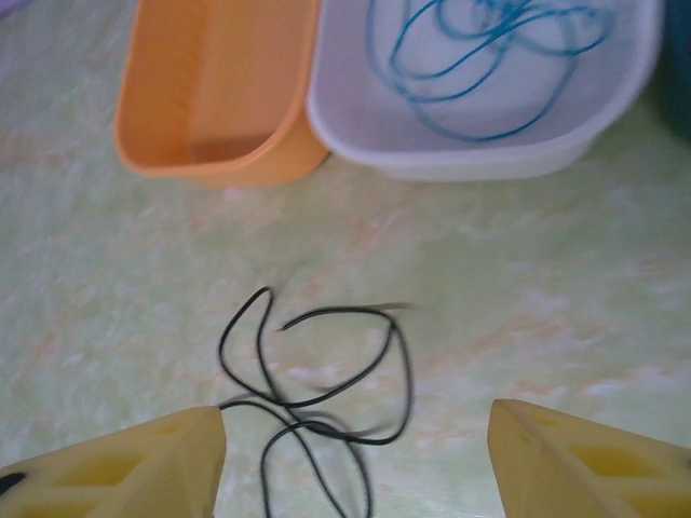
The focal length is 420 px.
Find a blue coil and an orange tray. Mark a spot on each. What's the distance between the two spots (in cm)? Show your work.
Blue coil: at (500, 22), depth ≈ 26.0 cm
Orange tray: at (212, 116), depth ≈ 34.7 cm
Offset in the image plane ≈ 21.0 cm
Depth offset = 34.7 - 26.0 = 8.7 cm
Distance = √(offset in the image plane² + depth offset²) = √(21.0² + 8.7²) = 22.7 cm
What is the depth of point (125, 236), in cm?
37.3
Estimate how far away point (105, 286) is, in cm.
37.3
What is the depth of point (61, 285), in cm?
39.8
